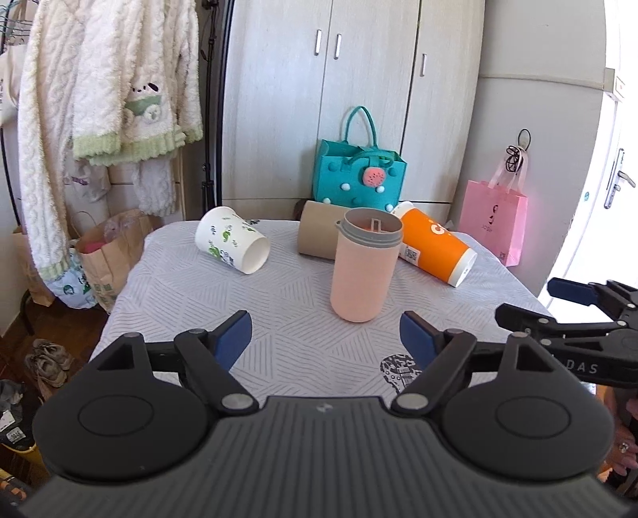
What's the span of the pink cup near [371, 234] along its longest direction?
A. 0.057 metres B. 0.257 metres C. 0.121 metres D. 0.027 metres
C
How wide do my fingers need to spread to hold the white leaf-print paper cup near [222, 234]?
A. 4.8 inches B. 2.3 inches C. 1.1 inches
B
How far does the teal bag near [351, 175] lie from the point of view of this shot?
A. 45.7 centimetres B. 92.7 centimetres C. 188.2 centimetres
B
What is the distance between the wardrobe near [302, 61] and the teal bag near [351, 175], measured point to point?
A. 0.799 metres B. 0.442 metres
B
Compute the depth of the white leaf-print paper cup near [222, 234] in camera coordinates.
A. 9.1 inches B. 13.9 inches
B
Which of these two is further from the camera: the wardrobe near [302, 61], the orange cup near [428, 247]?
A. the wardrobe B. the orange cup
A
